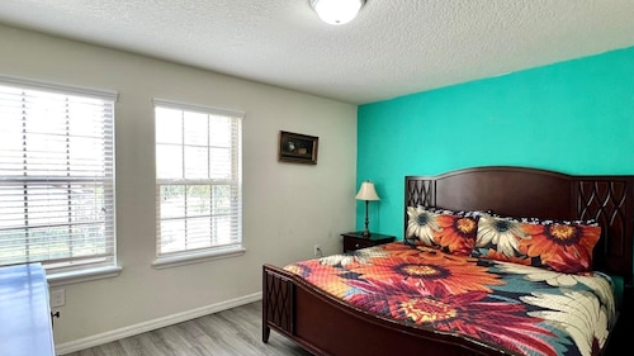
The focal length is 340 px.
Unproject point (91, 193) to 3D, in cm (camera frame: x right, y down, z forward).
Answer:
(-181, 13, 265)

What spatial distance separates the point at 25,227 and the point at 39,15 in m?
1.45

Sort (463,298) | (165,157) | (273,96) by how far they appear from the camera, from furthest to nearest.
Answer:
(273,96)
(165,157)
(463,298)

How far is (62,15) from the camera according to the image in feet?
7.12

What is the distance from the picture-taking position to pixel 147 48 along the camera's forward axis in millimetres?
2728

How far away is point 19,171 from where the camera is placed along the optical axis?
7.68 feet

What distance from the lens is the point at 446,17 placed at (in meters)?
2.23

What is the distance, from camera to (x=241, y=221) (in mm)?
3536

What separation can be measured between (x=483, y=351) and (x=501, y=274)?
3.94ft

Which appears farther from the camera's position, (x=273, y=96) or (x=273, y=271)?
(x=273, y=96)

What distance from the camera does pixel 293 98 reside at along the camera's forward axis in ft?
13.1

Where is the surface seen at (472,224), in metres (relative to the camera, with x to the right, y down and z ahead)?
(1.45, 0.44, 3.19)

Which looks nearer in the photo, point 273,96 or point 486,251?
point 486,251

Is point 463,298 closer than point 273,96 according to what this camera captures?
Yes

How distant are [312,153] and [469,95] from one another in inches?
72.6

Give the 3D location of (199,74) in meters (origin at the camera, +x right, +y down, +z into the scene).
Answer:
(-1.12, -0.98, 3.21)

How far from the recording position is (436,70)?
129 inches

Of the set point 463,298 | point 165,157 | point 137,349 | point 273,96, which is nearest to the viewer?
point 463,298

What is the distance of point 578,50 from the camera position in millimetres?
2789

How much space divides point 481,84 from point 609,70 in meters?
1.00

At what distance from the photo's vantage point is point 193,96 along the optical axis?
3.17 meters

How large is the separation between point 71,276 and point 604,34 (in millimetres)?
4274

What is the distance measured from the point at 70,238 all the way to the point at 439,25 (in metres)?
3.14
